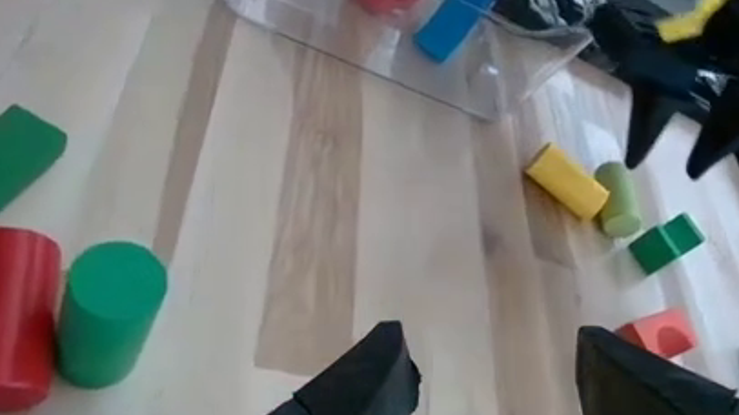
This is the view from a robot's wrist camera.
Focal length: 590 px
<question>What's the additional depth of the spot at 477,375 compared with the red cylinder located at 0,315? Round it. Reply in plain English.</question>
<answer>The spot at 477,375 is 11 centimetres farther back.</answer>
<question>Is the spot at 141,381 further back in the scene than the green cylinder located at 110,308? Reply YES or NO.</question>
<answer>YES</answer>
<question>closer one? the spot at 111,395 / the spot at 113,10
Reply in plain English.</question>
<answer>The spot at 111,395 is closer to the camera.</answer>
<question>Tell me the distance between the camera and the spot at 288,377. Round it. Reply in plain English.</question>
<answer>Roughly 27 centimetres.</answer>
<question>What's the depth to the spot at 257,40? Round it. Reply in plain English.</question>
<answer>It's about 39 centimetres away.</answer>
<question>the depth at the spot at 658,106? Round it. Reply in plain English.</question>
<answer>35 centimetres, roughly.</answer>
